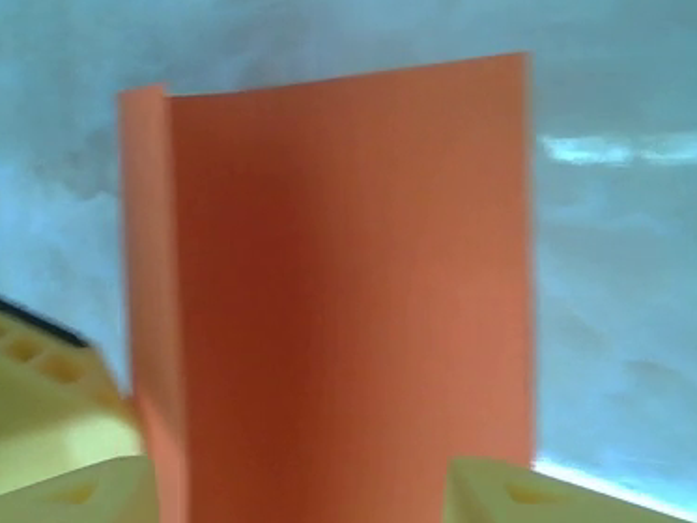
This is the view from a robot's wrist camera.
Out of the spot at (660, 174) and the spot at (443, 342), which one is the farther away?
[A] the spot at (443, 342)
[B] the spot at (660, 174)
A
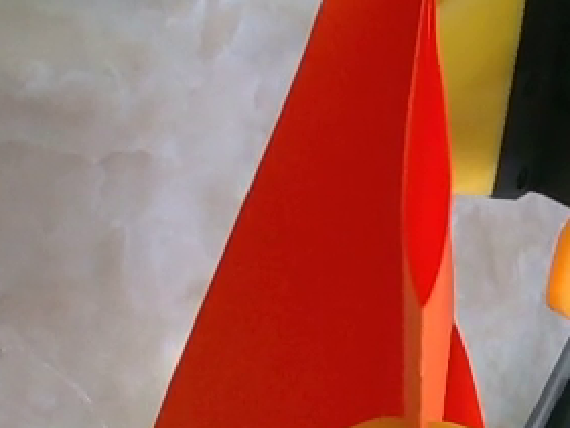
Out of the spot at (67, 130) and the spot at (534, 9), which one is the farther away?
[A] the spot at (534, 9)
[B] the spot at (67, 130)
B
